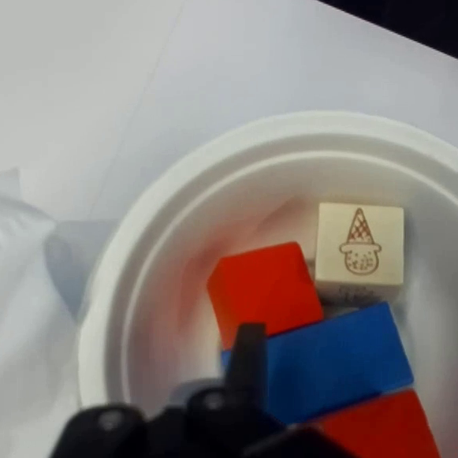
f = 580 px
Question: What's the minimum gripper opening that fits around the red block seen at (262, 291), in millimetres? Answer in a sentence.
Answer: It's about 36 millimetres across.

